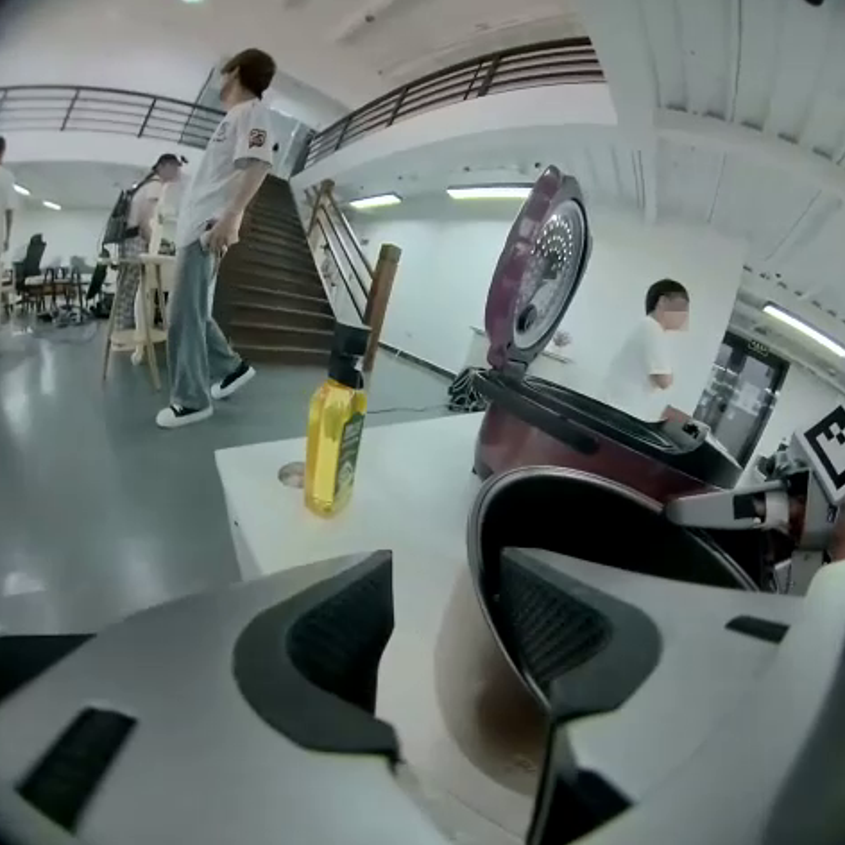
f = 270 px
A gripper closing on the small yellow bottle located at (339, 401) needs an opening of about 5.4 cm.
